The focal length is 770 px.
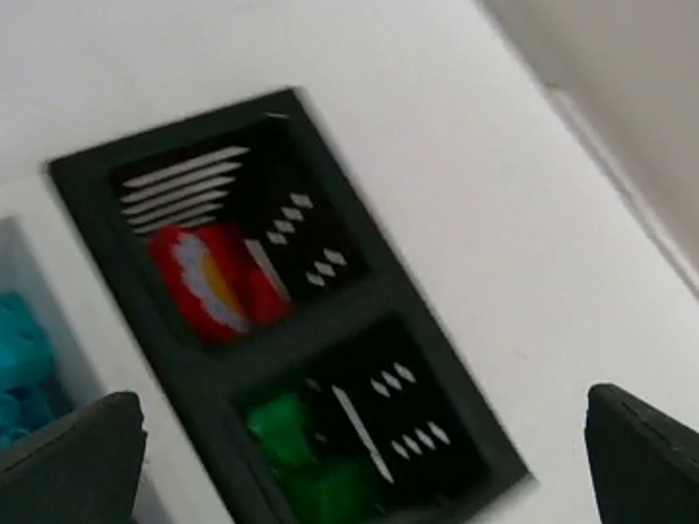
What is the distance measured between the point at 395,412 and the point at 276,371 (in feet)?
0.263

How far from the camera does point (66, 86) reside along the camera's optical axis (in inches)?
16.87

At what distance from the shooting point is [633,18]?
1.761 ft

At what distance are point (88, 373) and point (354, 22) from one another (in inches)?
13.71

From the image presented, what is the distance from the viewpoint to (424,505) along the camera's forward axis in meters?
0.300

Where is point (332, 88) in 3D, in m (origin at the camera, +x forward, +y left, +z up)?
(0.497, 0.010, 0.110)

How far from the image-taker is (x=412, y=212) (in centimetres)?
48.2

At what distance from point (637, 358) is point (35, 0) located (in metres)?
0.428

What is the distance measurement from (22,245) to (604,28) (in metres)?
0.450

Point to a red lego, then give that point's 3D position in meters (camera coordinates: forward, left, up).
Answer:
[208, 278], at (0.349, 0.063, -0.008)

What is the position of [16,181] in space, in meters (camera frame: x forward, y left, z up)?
(0.264, 0.111, 0.027)

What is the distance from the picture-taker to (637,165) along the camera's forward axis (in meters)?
0.585

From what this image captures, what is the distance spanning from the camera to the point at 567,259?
0.515 m

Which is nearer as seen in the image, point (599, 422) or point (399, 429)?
point (599, 422)

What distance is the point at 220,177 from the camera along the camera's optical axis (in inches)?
13.16

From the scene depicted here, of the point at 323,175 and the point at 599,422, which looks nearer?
the point at 599,422

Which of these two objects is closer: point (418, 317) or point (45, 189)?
point (45, 189)

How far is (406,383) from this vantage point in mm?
313
